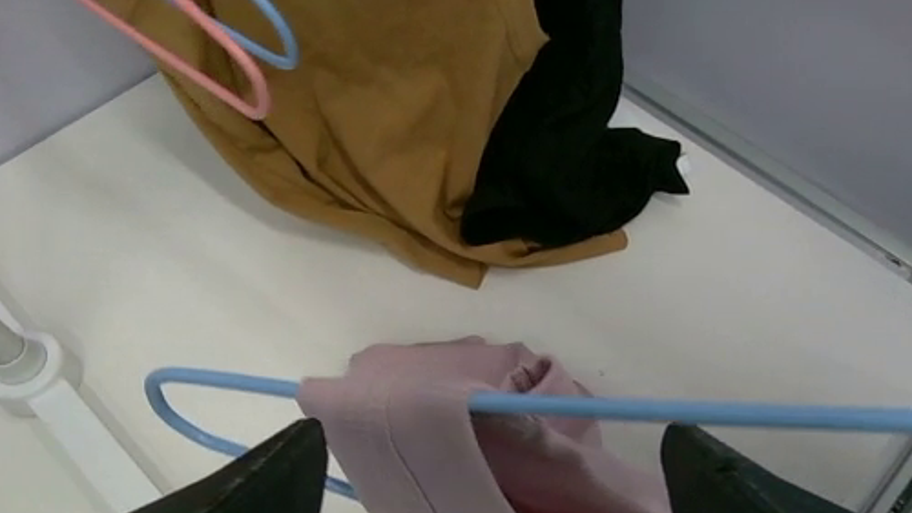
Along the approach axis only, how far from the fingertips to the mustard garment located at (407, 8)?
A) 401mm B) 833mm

A

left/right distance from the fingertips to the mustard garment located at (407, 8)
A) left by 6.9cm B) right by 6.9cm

A

